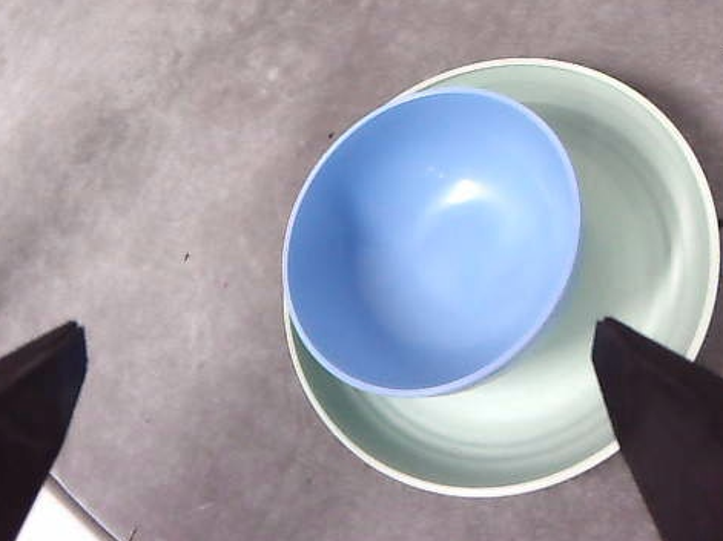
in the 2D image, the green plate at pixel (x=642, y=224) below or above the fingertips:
above
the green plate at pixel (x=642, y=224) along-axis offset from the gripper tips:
16.7 cm
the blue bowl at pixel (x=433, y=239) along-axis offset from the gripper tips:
20.6 cm
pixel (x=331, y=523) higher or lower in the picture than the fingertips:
lower
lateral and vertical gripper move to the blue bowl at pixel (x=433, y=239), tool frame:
4.7 cm to the right, 8.3 cm down
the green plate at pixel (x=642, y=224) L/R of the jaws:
right
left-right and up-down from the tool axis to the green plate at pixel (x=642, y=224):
13.0 cm to the right, 5.6 cm down
